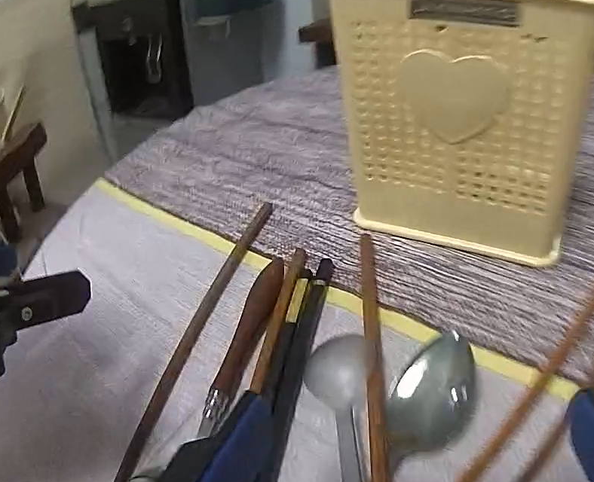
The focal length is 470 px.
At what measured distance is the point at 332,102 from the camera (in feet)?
1.609

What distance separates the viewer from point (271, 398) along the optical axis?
20.0 cm

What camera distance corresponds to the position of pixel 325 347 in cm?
22.4

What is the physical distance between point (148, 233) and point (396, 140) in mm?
198

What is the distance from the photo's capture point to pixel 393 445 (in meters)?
0.171

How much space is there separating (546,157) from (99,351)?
266 millimetres

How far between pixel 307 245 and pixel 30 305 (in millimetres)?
175

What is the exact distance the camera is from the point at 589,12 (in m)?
0.151

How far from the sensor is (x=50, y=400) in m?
0.226

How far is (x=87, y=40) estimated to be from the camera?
102.5cm

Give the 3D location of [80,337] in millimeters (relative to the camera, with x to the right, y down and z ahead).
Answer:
(-138, 55, 262)

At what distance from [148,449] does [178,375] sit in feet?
0.144

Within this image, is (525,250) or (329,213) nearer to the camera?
(525,250)

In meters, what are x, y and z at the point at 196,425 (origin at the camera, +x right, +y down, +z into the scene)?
(-0.050, 0.083, 0.200)

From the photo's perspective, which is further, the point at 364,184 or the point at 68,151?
the point at 68,151

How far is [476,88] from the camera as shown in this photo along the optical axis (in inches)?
7.98

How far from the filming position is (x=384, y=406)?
184 millimetres

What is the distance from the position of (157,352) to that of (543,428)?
0.643 feet

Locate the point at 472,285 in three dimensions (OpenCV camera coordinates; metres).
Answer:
(0.095, 0.024, 0.239)

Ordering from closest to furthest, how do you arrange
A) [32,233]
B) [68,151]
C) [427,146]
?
[427,146], [32,233], [68,151]

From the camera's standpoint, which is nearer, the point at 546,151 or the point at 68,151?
the point at 546,151

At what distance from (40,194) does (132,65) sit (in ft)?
1.651

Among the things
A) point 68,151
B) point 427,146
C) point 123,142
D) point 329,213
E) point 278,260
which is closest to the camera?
point 427,146
